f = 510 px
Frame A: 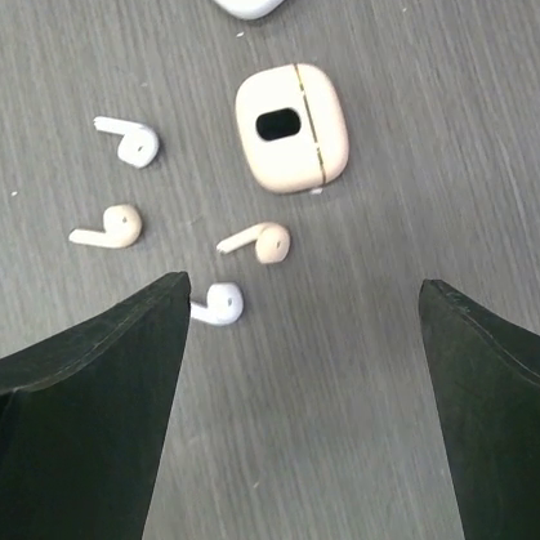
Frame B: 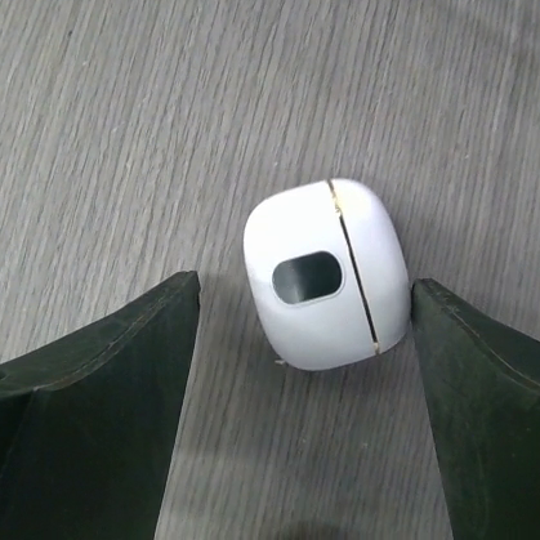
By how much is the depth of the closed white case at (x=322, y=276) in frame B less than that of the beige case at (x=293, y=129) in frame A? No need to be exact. 7 cm.
